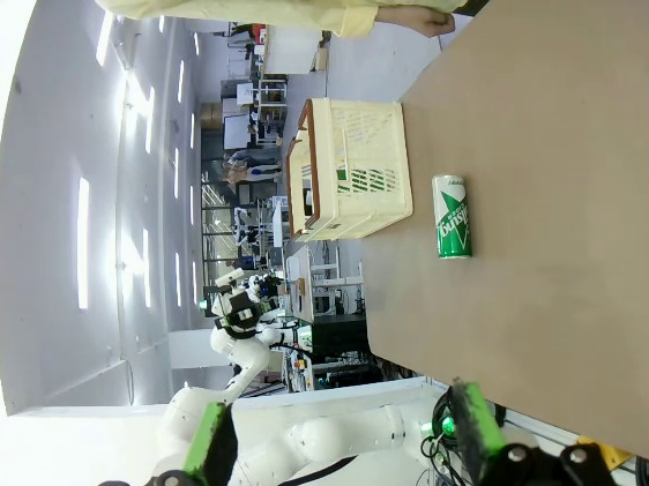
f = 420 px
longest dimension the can 12.6 cm
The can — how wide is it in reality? 5.3 cm
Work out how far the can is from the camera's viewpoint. 62.0 cm
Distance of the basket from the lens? 79.9 cm
